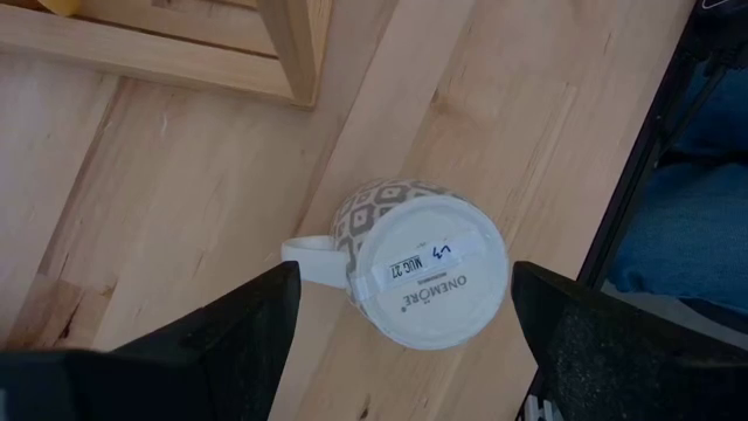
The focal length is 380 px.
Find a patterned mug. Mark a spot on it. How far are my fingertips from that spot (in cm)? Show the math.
Where the fingertips would meet: pixel (412, 280), depth: about 11.0 cm
Patterned mug: pixel (427, 275), depth: about 15.6 cm
Forward = object depth - fingertip depth = 15.6 - 11.0 = 4.6 cm
Right of the fingertips: about 1.1 cm
Down from the fingertips: about 0.6 cm
Distance = sqrt(forward^2 + right^2 + down^2) = sqrt(4.6^2 + 1.1^2 + 0.6^2) = 4.8 cm
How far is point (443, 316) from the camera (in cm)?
15.8
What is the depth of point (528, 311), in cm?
9.6
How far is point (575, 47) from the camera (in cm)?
26.4
